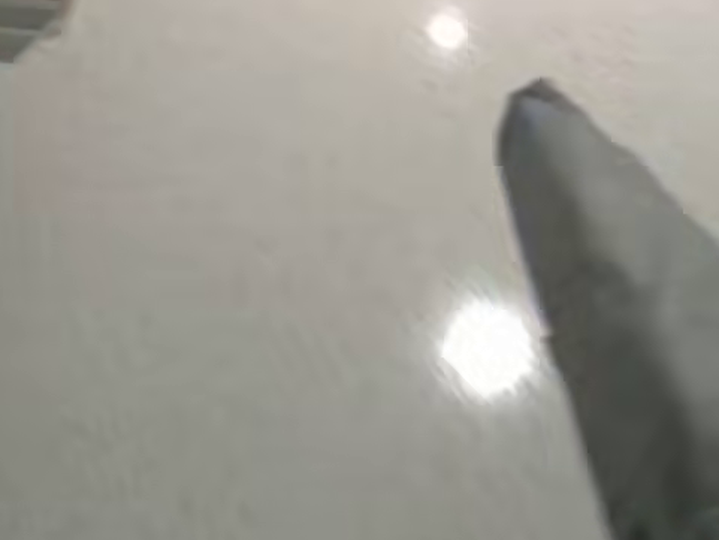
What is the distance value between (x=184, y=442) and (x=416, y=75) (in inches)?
8.54

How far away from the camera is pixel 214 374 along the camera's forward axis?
444mm

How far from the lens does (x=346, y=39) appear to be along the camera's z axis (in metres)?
0.515

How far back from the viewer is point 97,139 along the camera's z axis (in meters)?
0.501

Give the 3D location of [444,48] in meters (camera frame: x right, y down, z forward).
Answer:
(0.042, -0.114, 0.506)

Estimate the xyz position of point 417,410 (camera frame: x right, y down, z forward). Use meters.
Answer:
(0.022, 0.060, 0.434)

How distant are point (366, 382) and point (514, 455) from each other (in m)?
0.067

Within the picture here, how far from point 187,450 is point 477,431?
0.125m

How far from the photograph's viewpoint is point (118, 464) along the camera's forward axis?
1.410ft

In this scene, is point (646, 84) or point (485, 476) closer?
point (485, 476)

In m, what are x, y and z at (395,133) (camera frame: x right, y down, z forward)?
(0.016, -0.067, 0.488)

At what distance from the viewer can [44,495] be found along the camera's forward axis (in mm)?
425

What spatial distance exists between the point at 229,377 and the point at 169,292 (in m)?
0.053

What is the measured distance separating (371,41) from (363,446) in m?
0.212

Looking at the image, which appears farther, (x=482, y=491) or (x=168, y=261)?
(x=168, y=261)

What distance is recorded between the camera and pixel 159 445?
0.433 m

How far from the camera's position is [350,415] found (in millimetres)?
435

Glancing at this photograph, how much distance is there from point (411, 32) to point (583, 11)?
85 millimetres

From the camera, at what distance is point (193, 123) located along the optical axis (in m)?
0.500

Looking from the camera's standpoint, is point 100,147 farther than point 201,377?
Yes

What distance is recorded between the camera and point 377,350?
1.461 ft
